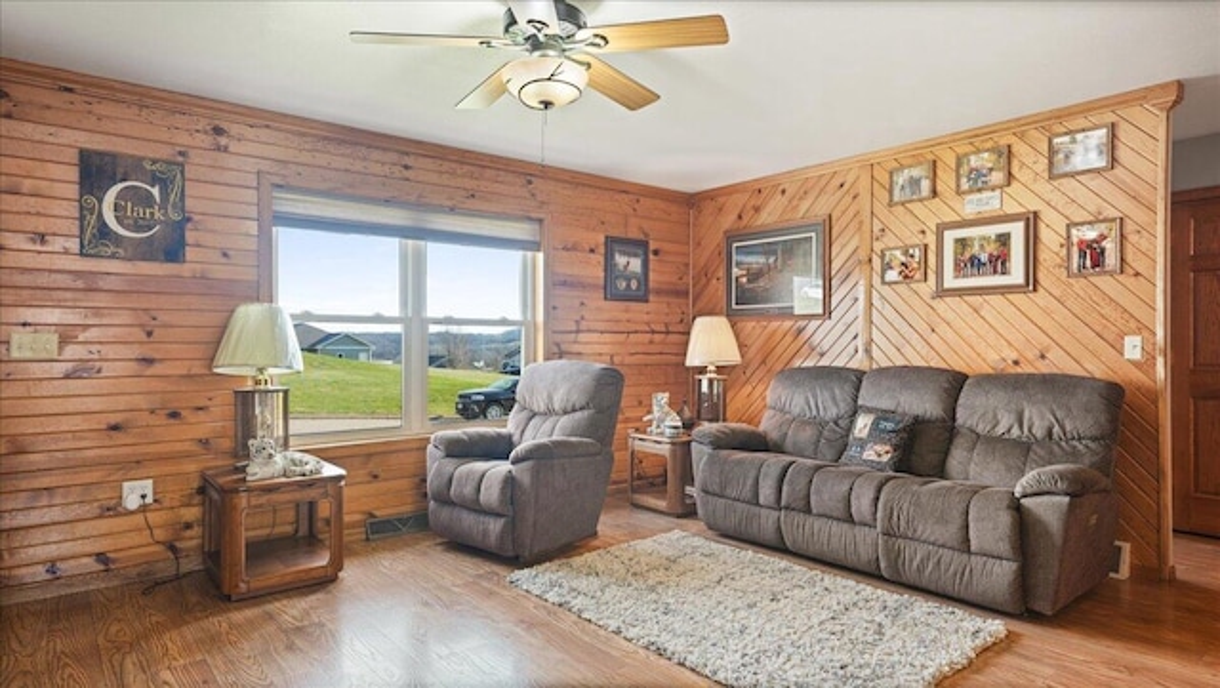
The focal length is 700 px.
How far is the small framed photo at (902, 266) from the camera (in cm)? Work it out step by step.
Edge pixels: (880, 263), (926, 264)
Real span ≈ 29.3 cm
Span in pixels = √((926 - 880)² + (264 - 263)²) = 46 px
Distance from the camera = focal length · real span / span in pixels = 700 · 29.3 / 46 = 445.9 cm
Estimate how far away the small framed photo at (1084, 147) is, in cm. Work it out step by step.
Edge pixels: (1048, 156), (1113, 145)
Real span ≈ 34.8 cm
Span in pixels = √((1113 - 1048)² + (156 - 145)²) = 66 px
Distance from the camera = focal length · real span / span in pixels = 700 · 34.8 / 66 = 369.1 cm
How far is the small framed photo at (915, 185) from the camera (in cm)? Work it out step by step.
Edge pixels: (889, 182), (935, 182)
Real span ≈ 28.9 cm
Span in pixels = 935 - 889 = 46 px
Distance from the camera = focal length · real span / span in pixels = 700 · 28.9 / 46 = 439.8 cm
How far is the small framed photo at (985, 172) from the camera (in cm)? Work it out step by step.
Edge pixels: (955, 169), (1009, 169)
Real span ≈ 31.7 cm
Span in pixels = 1009 - 955 = 54 px
Distance from the camera = focal length · real span / span in pixels = 700 · 31.7 / 54 = 410.9 cm
